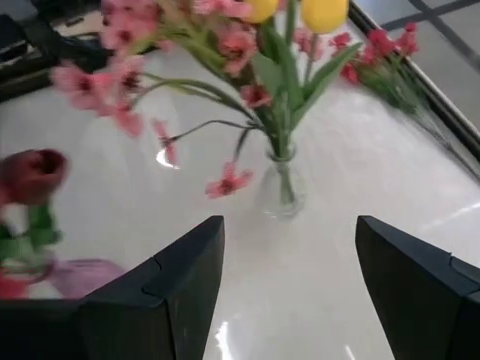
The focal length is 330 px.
A graduated filter darkens the photo progressively toward its bottom edge. Which of the yellow tulip located at <327, 15> or the red tulip located at <34, 168> gets darkened more?
Answer:
the red tulip
If the yellow tulip located at <327, 15> stays put and the red tulip located at <34, 168> is nudged so they separate, which way is the red tulip located at <34, 168> nudged, right or left, as the camera sees it?
Answer:
left
After rotating this photo by 180 degrees, is the yellow tulip located at <327, 15> to the right or left of the red tulip located at <34, 168>?
Answer:
left
